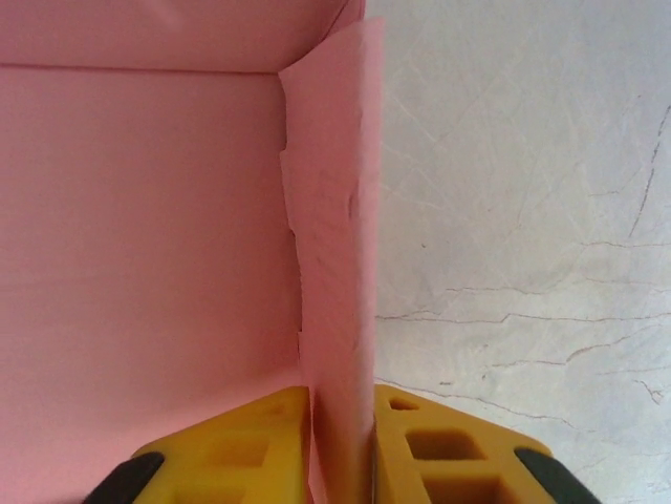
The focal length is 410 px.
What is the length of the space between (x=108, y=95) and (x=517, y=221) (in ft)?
0.36

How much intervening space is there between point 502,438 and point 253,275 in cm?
6.3

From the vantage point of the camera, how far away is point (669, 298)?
0.15m

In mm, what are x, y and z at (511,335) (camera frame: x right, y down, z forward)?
(58, 26, 131)

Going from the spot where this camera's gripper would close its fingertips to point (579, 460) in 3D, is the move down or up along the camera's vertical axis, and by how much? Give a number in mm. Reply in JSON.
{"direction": "down", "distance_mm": 44}

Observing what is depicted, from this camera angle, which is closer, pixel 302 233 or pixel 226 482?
pixel 226 482

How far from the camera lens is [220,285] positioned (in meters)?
0.10

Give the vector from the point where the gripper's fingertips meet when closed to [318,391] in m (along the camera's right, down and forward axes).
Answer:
(-0.004, -0.005, -0.003)

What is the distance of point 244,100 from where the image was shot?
9.0 centimetres

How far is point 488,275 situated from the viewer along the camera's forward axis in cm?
12.3

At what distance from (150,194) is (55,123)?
2.2cm

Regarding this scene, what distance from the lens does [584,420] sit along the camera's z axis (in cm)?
15.3

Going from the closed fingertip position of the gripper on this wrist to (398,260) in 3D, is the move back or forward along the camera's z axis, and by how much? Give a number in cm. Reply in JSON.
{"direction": "forward", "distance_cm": 2.0}

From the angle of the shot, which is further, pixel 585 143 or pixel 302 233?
pixel 585 143

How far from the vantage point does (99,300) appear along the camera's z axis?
0.09 m

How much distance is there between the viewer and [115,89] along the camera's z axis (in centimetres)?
8.2

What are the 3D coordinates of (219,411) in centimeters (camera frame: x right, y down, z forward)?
(-2.8, 4.0, 10.5)

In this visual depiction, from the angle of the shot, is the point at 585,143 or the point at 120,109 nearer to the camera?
the point at 120,109

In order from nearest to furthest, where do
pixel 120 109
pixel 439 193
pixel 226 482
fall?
pixel 226 482 < pixel 120 109 < pixel 439 193

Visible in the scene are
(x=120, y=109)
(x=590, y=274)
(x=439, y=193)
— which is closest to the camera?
(x=120, y=109)

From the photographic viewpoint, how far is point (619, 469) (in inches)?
6.54

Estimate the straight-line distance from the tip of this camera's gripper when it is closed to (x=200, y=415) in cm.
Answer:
3.7

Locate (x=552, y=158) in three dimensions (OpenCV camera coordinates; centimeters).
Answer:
(6.5, -2.8, 12.0)

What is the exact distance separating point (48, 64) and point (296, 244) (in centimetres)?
6.1

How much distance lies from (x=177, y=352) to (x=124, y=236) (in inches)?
1.18

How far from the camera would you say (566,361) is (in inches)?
5.60

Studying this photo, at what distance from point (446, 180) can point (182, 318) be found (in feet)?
0.25
